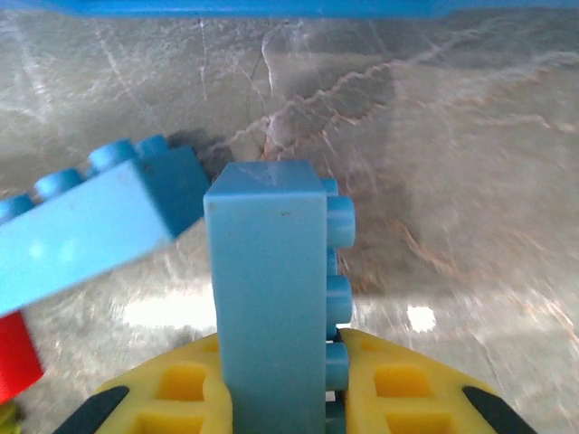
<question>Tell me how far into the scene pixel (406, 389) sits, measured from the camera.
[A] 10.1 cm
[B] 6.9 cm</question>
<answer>B</answer>
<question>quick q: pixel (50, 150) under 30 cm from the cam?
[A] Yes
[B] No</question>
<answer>A</answer>
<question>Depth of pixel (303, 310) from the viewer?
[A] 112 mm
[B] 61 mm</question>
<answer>B</answer>
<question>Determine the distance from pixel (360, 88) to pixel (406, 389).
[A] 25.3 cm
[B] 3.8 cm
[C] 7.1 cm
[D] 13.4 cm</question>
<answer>C</answer>
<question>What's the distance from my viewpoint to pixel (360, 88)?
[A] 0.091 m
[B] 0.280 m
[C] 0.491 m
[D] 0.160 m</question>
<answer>A</answer>
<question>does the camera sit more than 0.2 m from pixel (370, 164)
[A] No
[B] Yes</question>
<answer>A</answer>
